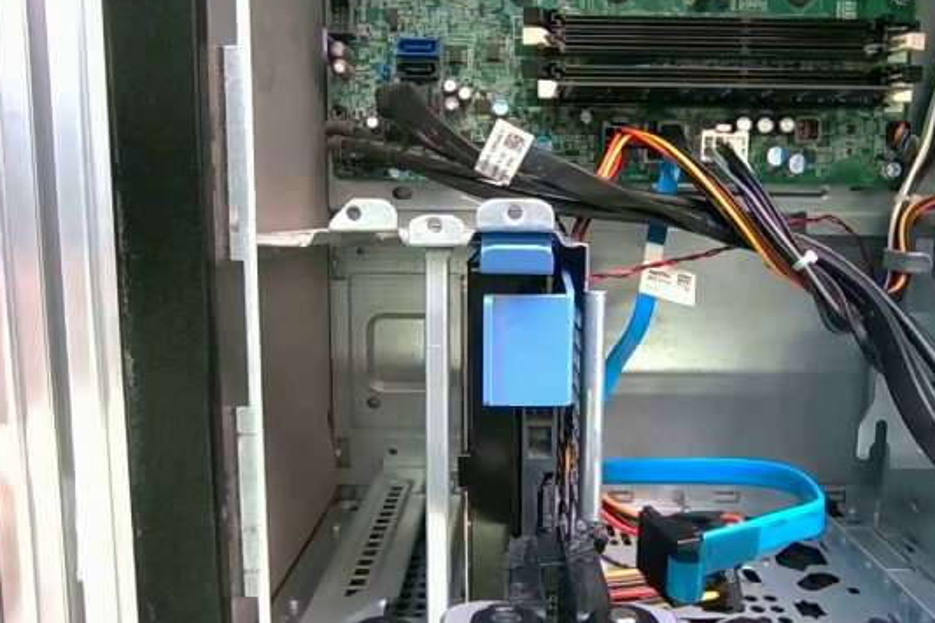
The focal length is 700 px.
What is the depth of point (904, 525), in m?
0.296
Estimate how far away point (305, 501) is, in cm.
26.2
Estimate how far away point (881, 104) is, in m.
0.285
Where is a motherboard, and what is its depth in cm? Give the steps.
Pixel: (573, 4)
Opposite edges: (326, 28), (914, 28)
Span in the image = 914 - 326 = 588 px
Real span ≈ 23.6 cm
Depth = focal length · real span / span in the image = 700 · 23.6 / 588 = 28.1 cm
